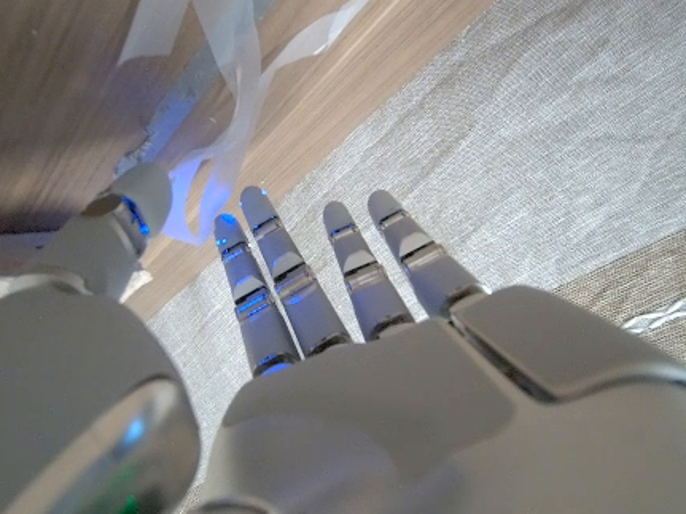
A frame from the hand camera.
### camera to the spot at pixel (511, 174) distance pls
33.9 centimeters

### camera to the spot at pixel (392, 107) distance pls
36.6 centimeters

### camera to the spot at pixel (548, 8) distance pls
31.0 centimeters

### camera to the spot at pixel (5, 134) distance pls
8.9 centimeters

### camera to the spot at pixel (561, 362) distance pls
6.7 centimeters

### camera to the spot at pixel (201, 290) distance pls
48.5 centimeters

